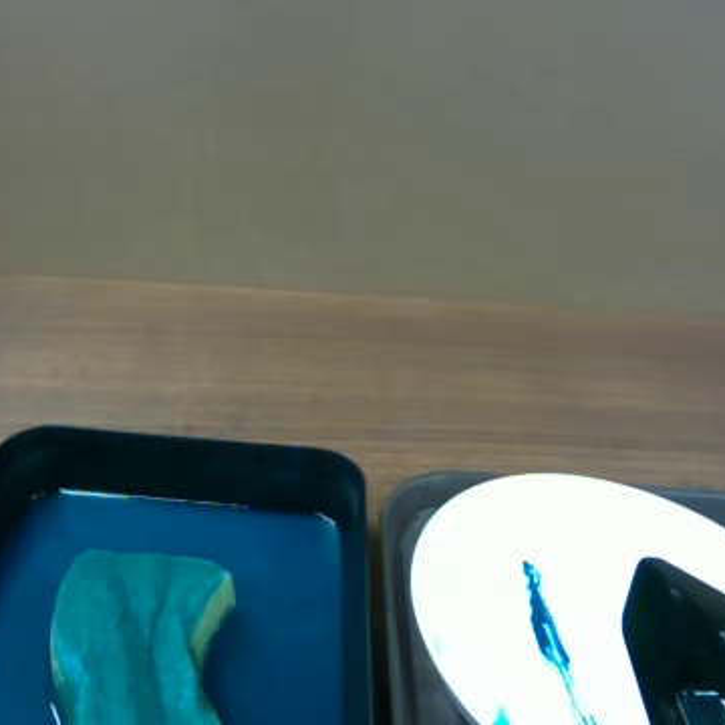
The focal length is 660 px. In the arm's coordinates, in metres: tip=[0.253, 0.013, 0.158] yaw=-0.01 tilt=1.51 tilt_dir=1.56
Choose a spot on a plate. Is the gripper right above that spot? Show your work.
Plate: at (534, 544)
Where the gripper would land: below the picture
Gap right in the picture ≈ 0.132 m
Gap up in the picture ≈ 0.183 m
Picture right, in the arm's axes = (cos(yaw), sin(yaw)) = (cos(-0.01), sin(-0.01)) = (1.000, -0.010)
Picture up, in the arm's axes = (-sin(yaw), cos(yaw)) = (0.010, 1.000)
Move = gap right × picture right + gap up × picture up = 0.132 × (1.000, -0.010) + 0.183 × (0.010, 1.000) = (0.134, 0.182) m
New position = tip + move = (0.253, 0.013) + (0.134, 0.182) = (0.387, 0.195) m
Distance to move = √(0.134² + 0.182²) = 0.226 m
Lined up (within 0.02 m)? 0.226 ≥ 0.02, so no
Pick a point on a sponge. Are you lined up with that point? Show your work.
Sponge: at (146, 603)
Where the gripper would land: below the picture
Gap right in the picture ≈ -0.053 m
Gap up in the picture ≈ 0.114 m
Picture right, in the arm's axes = (cos(yaw), sin(yaw)) = (cos(-0.01), sin(-0.01)) = (1.000, -0.010)
Picture up, in the arm's axes = (-sin(yaw), cos(yaw)) = (0.010, 1.000)
Move = gap right × picture right + gap up × picture up = -0.053 × (1.000, -0.010) + 0.114 × (0.010, 1.000) = (-0.052, 0.115) m
New position = tip + move = (0.253, 0.013) + (-0.052, 0.115) = (0.201, 0.128) m
Distance to move = √((-0.052)² + 0.115²) = 0.126 m
Lined up (within 0.02 m)? 0.126 ≥ 0.02, so no
